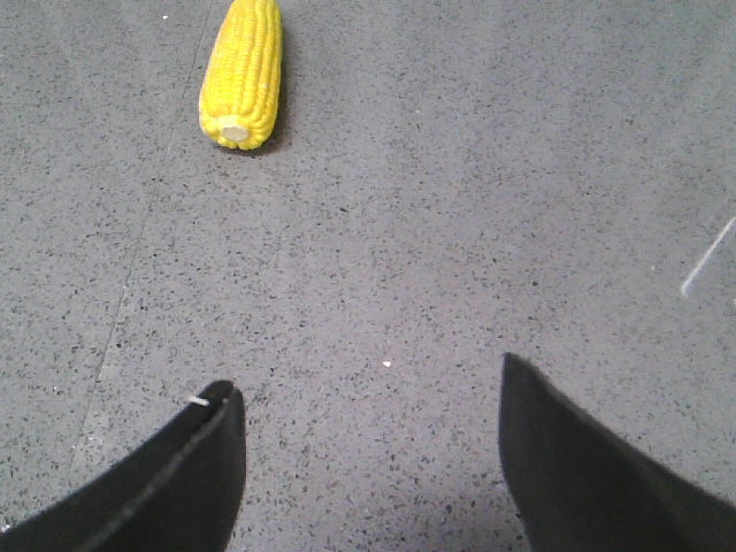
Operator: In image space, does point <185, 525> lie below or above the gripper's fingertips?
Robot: below
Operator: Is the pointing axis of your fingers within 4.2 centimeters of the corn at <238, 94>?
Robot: no
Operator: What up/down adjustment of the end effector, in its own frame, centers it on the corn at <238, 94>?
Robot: up 43 millimeters
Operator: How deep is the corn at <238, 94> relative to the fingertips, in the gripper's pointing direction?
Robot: 286 millimeters
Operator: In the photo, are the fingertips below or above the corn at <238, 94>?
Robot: below
